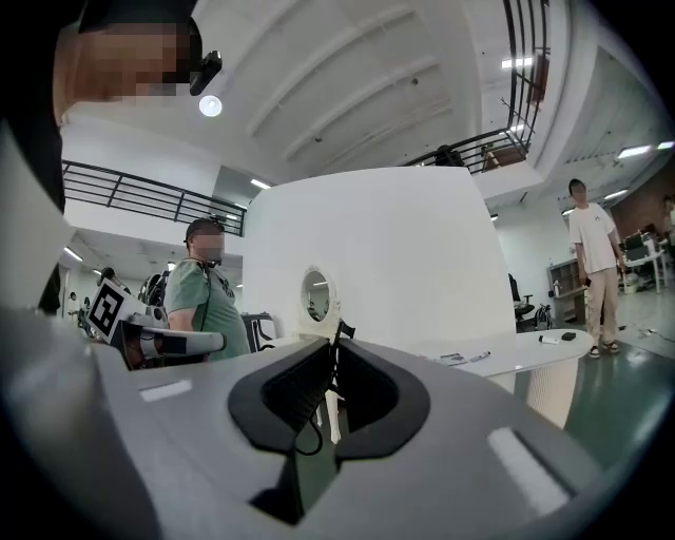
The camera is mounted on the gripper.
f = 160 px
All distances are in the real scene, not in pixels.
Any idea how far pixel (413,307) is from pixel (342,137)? 518 cm
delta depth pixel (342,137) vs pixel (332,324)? 259 cm
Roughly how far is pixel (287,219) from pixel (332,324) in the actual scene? 163 cm
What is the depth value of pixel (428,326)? 103 cm
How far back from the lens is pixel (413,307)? 112 cm
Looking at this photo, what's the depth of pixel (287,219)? 227 cm
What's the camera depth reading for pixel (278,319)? 214 cm
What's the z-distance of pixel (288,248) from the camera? 216 cm
